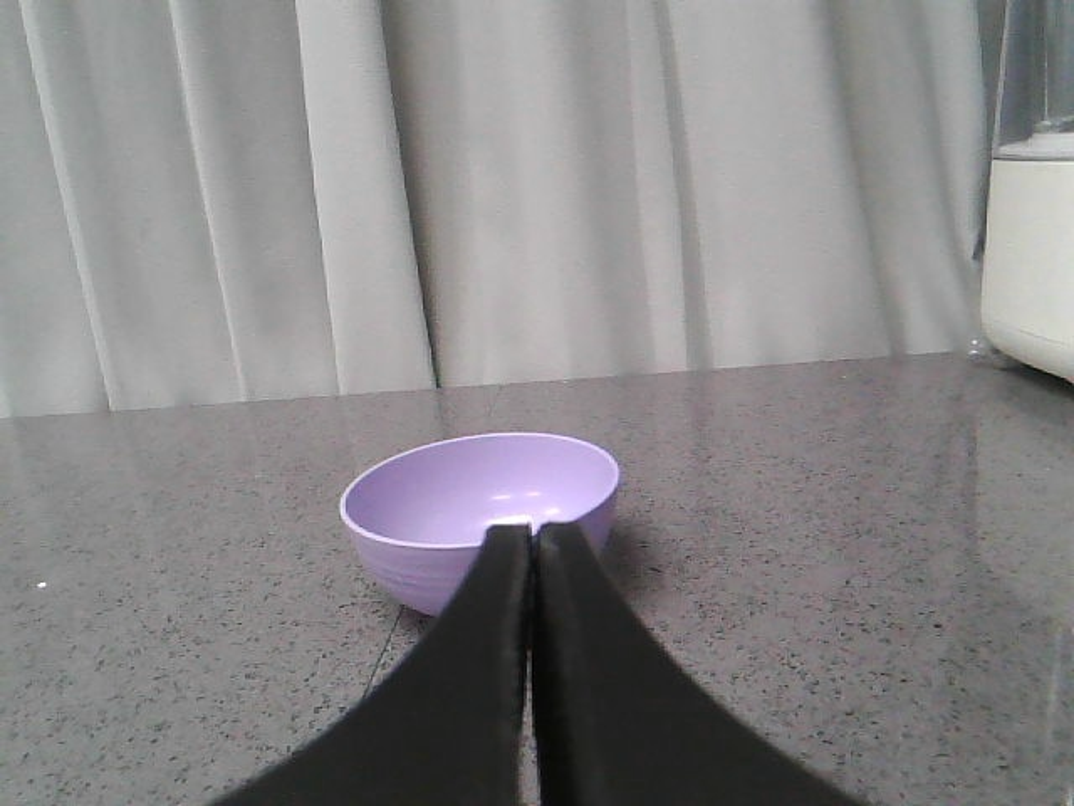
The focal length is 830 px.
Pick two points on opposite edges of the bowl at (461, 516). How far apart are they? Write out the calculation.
Physical span ≈ 13.0 cm
Edges: (360, 556), (614, 458)
Span in pixels = √((614 − 360)² + (556 − 458)²) = 272 px
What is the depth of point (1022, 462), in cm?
50.0
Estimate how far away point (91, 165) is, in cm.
75.4
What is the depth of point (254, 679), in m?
0.363
